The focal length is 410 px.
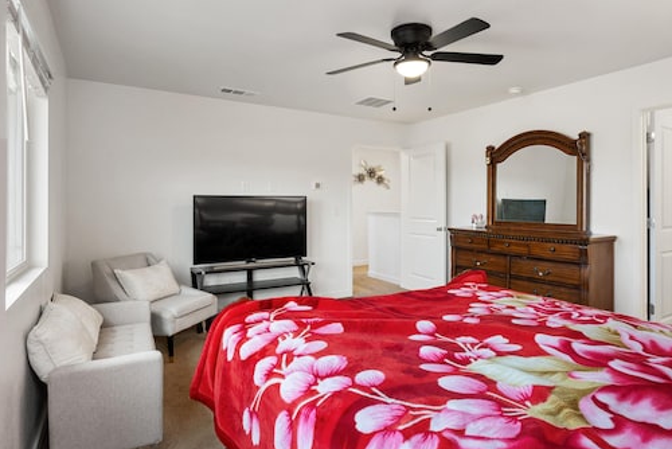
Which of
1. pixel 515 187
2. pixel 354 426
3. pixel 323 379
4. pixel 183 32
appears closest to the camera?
pixel 354 426

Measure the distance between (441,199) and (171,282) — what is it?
340cm

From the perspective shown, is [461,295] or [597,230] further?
[597,230]

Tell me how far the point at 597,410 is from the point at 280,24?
2.73m

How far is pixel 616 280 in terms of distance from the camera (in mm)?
3724

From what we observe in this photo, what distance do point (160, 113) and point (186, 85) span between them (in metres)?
0.48

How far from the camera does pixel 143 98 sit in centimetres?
437

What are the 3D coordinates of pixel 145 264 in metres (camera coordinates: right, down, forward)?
(-1.82, 0.38, 4.13)

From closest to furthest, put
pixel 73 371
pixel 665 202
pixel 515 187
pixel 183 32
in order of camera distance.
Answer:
pixel 73 371, pixel 183 32, pixel 665 202, pixel 515 187

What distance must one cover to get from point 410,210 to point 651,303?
310 centimetres

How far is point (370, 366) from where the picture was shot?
125 cm

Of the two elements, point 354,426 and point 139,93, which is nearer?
point 354,426

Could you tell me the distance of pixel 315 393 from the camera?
1.14 metres

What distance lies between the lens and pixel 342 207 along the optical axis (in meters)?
5.57

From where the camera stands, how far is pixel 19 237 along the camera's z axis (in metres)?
2.43

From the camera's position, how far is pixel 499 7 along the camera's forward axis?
2.45m

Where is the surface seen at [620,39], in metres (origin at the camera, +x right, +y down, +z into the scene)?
(2.10, -1.37, 2.88)

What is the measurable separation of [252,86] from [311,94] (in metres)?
0.64

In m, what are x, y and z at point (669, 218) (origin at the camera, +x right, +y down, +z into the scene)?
(3.20, -0.06, 3.77)

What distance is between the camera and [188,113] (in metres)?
4.60

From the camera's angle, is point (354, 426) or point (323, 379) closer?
point (354, 426)

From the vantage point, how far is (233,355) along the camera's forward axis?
5.19 feet

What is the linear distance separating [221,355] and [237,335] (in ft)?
0.40
